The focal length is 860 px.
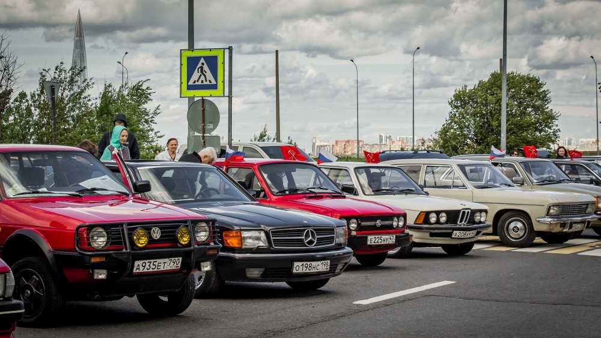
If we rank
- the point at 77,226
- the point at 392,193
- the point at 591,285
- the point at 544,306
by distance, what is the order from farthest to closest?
1. the point at 392,193
2. the point at 591,285
3. the point at 544,306
4. the point at 77,226

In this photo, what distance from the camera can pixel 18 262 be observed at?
24.8 ft

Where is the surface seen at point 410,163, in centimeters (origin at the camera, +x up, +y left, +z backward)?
(11, -219, -1720)

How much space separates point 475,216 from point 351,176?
2.21m

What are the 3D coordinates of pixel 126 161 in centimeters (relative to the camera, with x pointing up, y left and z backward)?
(10, 222, -1102)

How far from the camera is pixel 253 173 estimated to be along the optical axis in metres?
12.6

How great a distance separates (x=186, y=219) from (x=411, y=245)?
7.30 metres

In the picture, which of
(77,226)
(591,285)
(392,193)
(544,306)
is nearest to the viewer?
(77,226)

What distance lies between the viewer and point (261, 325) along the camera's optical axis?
26.0 feet

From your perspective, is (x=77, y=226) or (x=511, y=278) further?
(x=511, y=278)

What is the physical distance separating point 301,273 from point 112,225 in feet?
9.33

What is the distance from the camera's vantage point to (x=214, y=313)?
28.6 ft

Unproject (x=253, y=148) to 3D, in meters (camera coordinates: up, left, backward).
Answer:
(0.57, 1.35, -24.62)

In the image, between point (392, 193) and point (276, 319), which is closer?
point (276, 319)

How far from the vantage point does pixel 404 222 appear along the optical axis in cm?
1276

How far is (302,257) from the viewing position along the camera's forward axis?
31.3ft

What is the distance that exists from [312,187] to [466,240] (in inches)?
123

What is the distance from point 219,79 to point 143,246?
875 cm

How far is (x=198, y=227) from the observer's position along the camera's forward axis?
8055 millimetres

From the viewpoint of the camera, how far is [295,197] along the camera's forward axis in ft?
40.8

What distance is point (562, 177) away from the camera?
1970 cm

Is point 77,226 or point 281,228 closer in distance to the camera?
point 77,226

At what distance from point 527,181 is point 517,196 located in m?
2.41
